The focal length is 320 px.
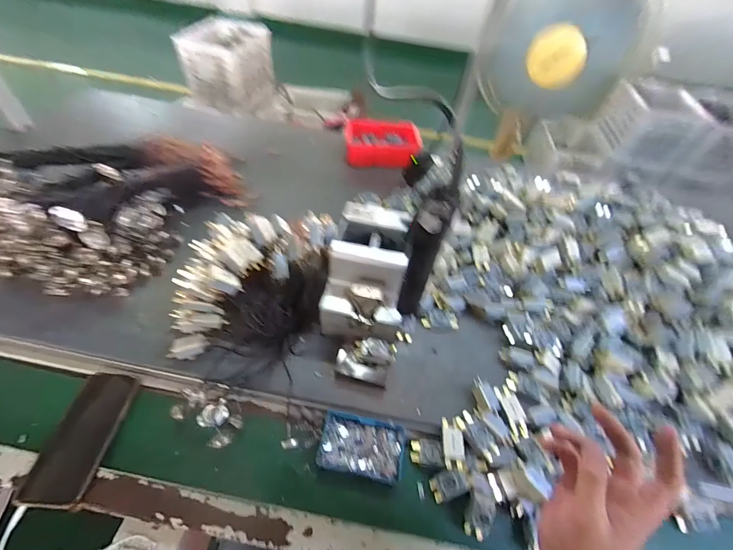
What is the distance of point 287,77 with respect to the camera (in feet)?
7.029

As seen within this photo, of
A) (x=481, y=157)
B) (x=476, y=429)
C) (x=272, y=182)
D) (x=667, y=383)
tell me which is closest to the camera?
(x=476, y=429)

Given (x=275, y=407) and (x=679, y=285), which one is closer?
(x=275, y=407)

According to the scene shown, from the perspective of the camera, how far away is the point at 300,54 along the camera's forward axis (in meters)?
2.057

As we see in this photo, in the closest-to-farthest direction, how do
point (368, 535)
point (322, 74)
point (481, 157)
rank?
point (368, 535) → point (481, 157) → point (322, 74)

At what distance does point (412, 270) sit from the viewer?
0.401m

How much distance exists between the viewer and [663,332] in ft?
1.723

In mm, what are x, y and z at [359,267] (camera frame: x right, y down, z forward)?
(-10, -12, 498)

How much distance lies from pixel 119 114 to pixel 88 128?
12.5 centimetres

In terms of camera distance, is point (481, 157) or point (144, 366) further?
point (481, 157)

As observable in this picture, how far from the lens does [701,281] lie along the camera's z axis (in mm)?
537

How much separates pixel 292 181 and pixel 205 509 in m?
0.672

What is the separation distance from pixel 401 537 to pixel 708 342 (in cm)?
55.3

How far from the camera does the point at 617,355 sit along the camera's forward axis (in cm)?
52.0

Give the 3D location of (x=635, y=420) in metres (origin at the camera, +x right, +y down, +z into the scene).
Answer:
(0.400, 0.217, 0.481)

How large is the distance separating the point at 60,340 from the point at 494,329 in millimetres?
705

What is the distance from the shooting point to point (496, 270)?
1.964 feet

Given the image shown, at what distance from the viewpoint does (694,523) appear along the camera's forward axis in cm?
43.6

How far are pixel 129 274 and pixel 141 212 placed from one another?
0.364 feet

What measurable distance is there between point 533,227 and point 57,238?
77.8 cm

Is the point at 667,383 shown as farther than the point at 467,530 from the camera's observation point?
Yes

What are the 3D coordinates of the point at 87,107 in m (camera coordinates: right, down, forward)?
(-0.858, -0.516, 0.995)

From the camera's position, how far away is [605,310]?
0.551 m
